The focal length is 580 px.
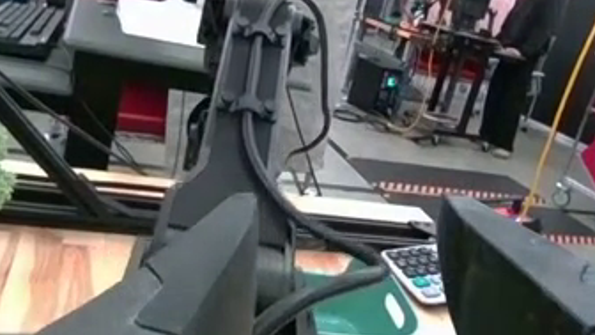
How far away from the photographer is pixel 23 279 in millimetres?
567

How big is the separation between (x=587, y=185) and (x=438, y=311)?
145.25 inches

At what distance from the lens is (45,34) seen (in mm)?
1096

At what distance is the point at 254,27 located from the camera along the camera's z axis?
1.163 feet

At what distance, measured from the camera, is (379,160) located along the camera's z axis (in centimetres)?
394.1

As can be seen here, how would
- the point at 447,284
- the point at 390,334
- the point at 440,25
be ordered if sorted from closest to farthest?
1. the point at 447,284
2. the point at 390,334
3. the point at 440,25

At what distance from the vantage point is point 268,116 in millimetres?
328

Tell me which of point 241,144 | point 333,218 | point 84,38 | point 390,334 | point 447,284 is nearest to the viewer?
point 447,284

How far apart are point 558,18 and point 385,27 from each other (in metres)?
1.40

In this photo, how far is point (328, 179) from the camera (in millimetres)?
3376

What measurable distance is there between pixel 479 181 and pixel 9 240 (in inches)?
148.11

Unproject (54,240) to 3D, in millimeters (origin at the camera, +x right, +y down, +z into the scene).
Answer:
(-270, 80, 641)

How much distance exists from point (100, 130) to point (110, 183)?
280 mm

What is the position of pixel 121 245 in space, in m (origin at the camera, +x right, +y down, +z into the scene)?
(-0.202, 0.088, 0.666)

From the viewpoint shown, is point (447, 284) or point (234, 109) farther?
point (234, 109)

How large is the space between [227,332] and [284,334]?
0.18m

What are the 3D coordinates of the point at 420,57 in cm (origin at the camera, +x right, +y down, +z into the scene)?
(109.6, -98.2, 508.6)

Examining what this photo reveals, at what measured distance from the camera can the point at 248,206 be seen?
0.10 meters

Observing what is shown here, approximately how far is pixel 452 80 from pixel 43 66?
4343mm

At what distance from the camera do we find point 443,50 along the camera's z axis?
15.922 feet

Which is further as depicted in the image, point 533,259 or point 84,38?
point 84,38

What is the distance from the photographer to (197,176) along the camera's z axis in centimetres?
29.7

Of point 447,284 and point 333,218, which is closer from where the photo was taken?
point 447,284
